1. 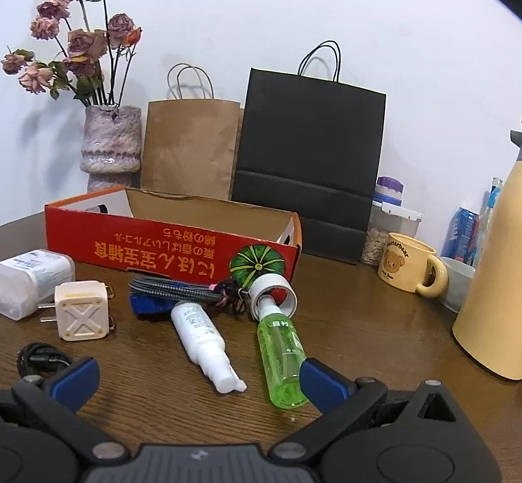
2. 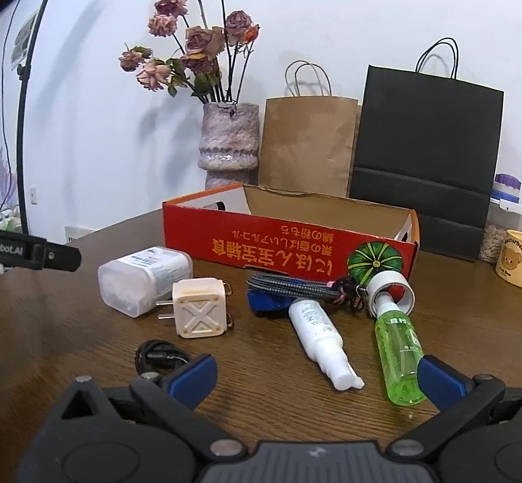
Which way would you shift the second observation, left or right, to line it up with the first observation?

Left

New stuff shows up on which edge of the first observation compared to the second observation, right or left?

Right

